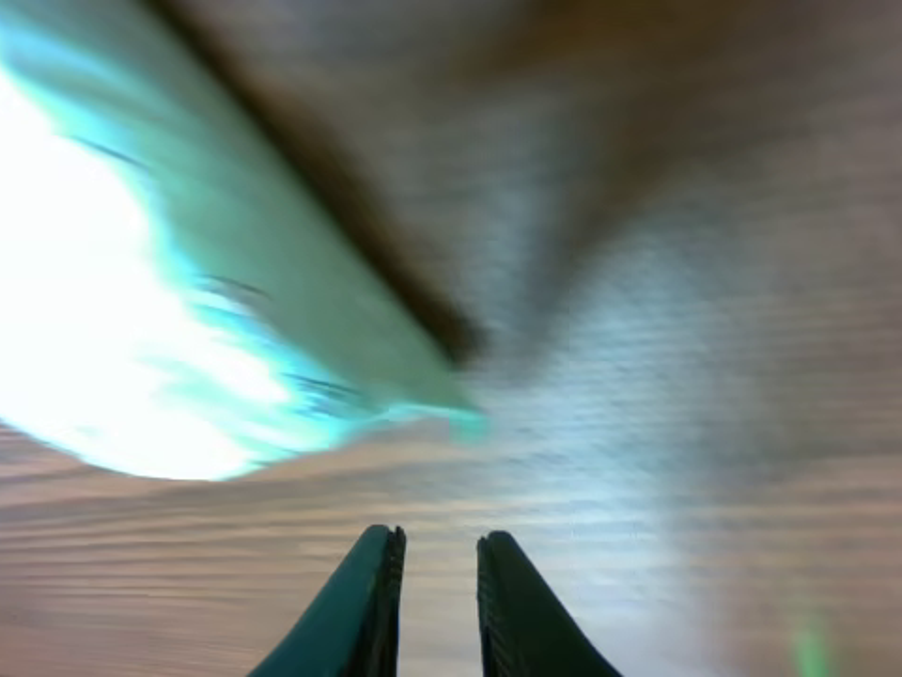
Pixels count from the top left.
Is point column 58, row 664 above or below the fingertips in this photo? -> below
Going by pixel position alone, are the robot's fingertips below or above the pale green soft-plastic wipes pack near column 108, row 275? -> below
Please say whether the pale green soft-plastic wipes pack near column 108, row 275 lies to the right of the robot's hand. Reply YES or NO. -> NO
